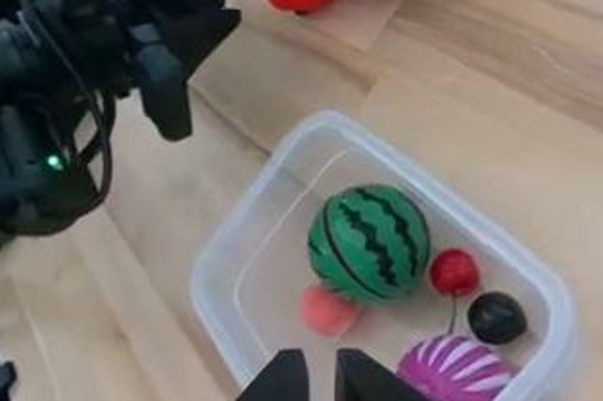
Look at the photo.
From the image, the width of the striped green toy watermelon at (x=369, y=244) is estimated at 6 centimeters.
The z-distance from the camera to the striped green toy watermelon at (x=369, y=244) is 29 centimeters.
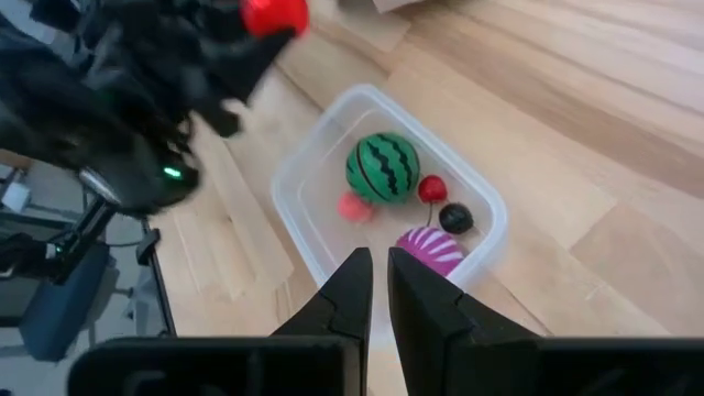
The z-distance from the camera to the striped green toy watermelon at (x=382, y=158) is 28 centimeters.
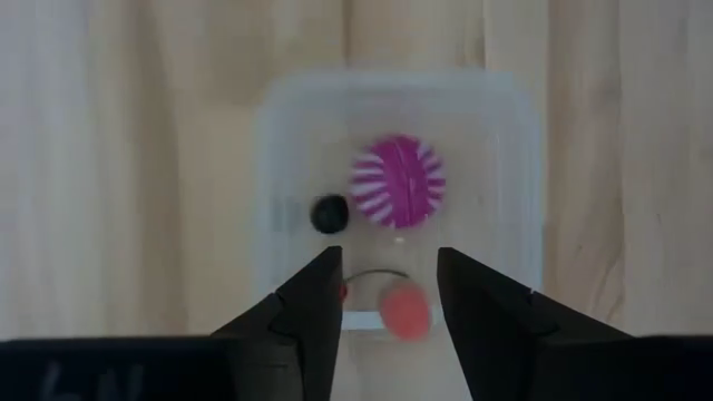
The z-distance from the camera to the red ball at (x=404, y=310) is 22 centimeters.
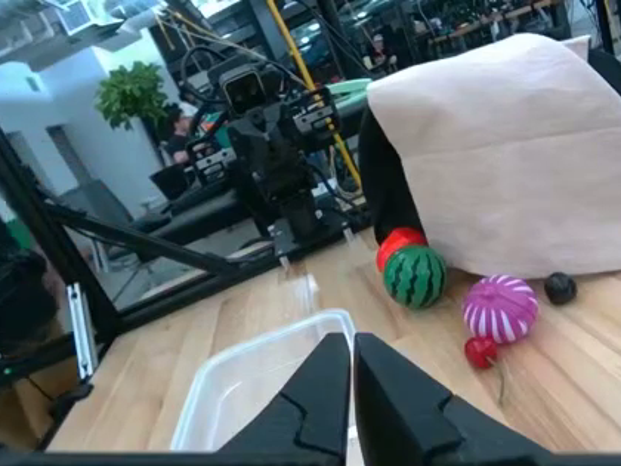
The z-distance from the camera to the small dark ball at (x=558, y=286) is 39 centimeters.
